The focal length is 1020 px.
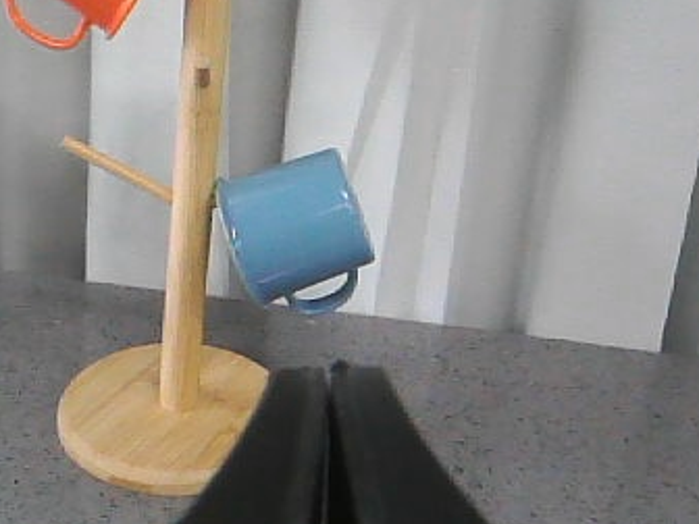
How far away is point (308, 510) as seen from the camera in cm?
8.5

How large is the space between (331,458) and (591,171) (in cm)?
60.6

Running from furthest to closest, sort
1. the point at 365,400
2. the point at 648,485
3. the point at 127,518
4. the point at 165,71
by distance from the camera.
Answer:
the point at 165,71
the point at 648,485
the point at 127,518
the point at 365,400

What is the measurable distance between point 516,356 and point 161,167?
273mm

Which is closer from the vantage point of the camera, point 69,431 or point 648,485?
point 69,431

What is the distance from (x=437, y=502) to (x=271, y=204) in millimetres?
437

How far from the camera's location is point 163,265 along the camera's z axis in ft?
2.377

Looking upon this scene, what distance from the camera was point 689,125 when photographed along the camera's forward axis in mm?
652

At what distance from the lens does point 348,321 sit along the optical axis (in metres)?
0.721

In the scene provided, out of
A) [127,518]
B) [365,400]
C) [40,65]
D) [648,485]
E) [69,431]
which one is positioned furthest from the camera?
[40,65]

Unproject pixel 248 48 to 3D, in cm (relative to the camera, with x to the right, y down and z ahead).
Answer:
(-6.8, -14.3, 67.8)

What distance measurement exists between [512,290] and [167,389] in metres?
0.274

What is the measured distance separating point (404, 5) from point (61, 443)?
323mm

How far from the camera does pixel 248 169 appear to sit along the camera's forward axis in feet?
2.359

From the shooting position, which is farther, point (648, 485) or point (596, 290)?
point (596, 290)

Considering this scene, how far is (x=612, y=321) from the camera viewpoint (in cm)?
72.7

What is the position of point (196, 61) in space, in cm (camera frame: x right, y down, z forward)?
(-7.4, -9.7, 48.7)

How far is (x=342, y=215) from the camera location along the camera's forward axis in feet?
1.708

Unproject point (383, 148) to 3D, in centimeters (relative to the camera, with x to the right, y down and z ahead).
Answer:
(2.3, -7.4, 66.8)

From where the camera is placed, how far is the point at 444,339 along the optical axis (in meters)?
0.713

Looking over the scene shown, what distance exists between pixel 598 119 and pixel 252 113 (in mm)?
230

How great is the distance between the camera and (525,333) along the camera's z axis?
2.434ft

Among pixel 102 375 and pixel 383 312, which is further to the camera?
pixel 383 312
